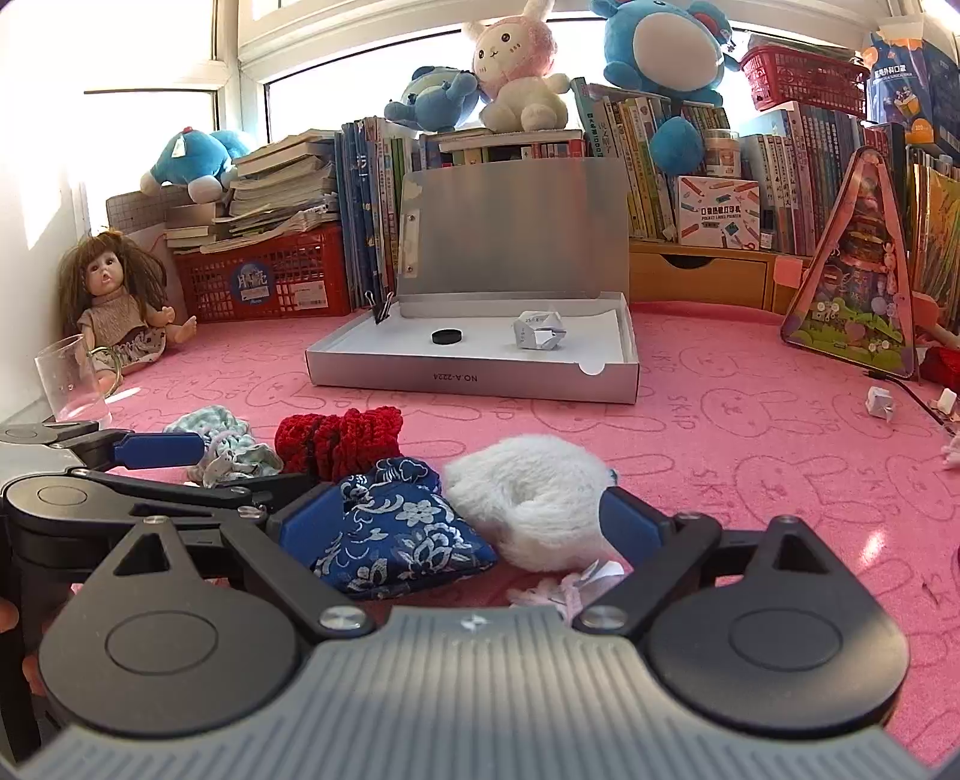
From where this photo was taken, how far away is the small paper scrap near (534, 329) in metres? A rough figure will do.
approx. 0.44 m
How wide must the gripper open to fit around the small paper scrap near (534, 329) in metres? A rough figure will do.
approx. 0.05 m
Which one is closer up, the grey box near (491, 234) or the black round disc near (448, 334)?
the black round disc
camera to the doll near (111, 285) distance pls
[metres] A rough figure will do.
approx. 0.49 m
